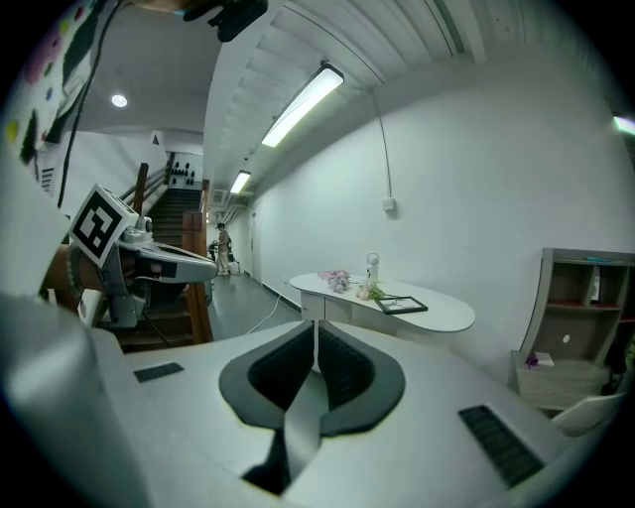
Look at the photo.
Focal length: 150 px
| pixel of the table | (450, 316) |
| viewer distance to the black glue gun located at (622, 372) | Not in this picture |
